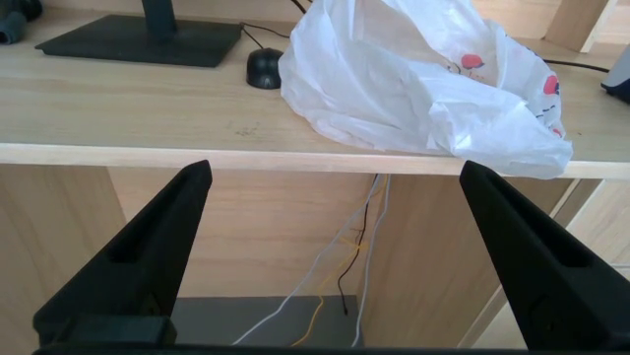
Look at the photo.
Query: Tell me the distance between the camera and the mouse at pixel (263, 67). Give it in centimetres.
Result: 35.8 centimeters
Query: In this picture, how far from the camera is the white shopping bag at pixel (423, 80) (centimetres)?
Result: 19.8 centimeters
Query: Kindly provide the distance between the spot at (481, 111) and the white shopping bag at pixel (423, 80). Give it in centimetres.
Result: 3.9 centimeters
Query: How far into the scene is the spot at (408, 40), counting from the camera (centimetres)?
Result: 43.2 centimeters
Query: Give the depth of the spot at (529, 28) relative to the camera. Give it in centimetres.
Result: 68.3 centimeters
Query: i need the depth for the spot at (550, 42)
Give it in centimetres.
Result: 66.4 centimeters
Query: The spot at (296, 315) — depth (centimetres)?
Result: 102.4 centimeters
